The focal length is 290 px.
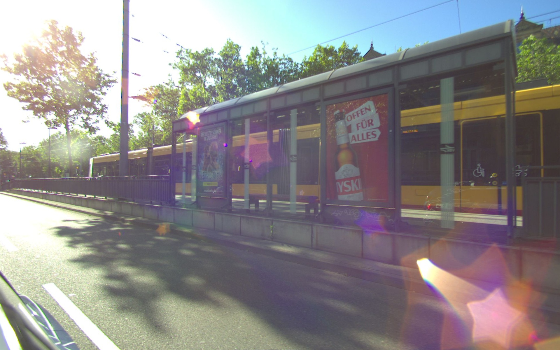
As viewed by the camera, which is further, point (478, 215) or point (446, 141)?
point (478, 215)

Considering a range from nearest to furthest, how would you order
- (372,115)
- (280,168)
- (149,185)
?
1. (372,115)
2. (149,185)
3. (280,168)

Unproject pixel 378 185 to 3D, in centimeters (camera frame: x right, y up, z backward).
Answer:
(167, -18, -471)

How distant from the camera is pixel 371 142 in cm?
479

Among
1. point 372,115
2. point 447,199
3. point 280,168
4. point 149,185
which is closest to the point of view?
point 447,199

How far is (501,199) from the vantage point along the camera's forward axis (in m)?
6.54

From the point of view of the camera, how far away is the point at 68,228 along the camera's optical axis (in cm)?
813

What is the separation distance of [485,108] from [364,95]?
3946 millimetres

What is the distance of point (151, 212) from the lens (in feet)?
31.1

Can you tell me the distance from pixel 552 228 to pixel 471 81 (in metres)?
3.11

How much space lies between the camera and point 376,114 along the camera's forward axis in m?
4.75

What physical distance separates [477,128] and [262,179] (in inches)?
285

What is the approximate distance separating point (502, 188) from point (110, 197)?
1317 cm

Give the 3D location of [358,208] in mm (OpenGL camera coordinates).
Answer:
(1389, -558, -4890)

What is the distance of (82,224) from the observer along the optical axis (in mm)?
8797

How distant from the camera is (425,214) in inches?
204

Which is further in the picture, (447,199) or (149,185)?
(149,185)

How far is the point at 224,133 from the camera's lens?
7.26 meters

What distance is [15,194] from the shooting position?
26.4 metres

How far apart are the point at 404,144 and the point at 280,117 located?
15.3 ft

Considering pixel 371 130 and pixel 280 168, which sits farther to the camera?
pixel 280 168

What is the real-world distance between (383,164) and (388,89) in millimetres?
1137

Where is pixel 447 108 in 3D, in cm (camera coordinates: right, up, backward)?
(243, 90, -411)
